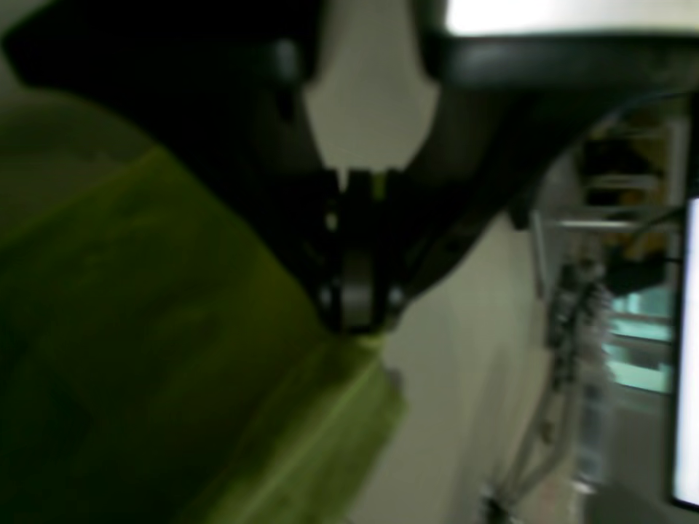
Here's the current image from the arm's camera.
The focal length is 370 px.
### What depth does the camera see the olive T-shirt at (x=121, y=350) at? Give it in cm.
14.6 centimeters

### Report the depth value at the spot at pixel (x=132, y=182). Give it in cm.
14.8 centimeters

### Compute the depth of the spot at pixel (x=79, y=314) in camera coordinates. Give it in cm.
13.7 centimeters

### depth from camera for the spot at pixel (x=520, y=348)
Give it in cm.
58.8 centimeters

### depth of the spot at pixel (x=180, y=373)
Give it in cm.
16.1 centimeters

